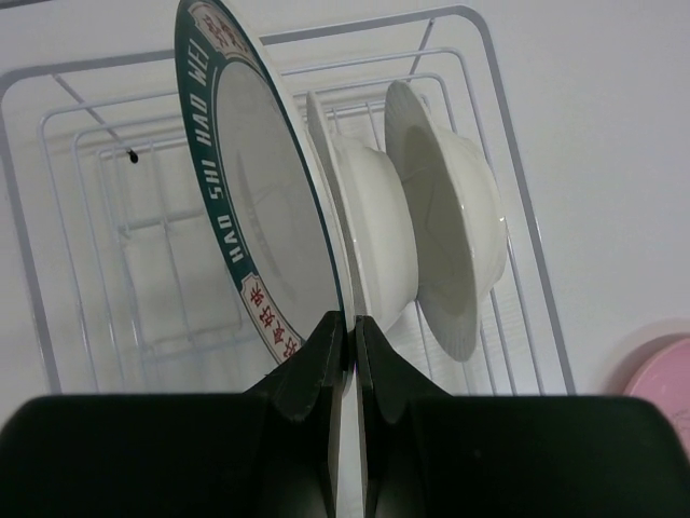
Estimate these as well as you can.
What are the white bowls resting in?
A white wire rack
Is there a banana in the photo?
No
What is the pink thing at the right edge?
A round pink dish, partly in view
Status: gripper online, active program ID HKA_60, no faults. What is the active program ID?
The active program ID is HKA_60.
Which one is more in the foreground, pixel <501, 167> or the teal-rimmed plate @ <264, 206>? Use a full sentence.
Measured from the camera, the closer of pixel <501, 167> and the teal-rimmed plate @ <264, 206> is the teal-rimmed plate @ <264, 206>.
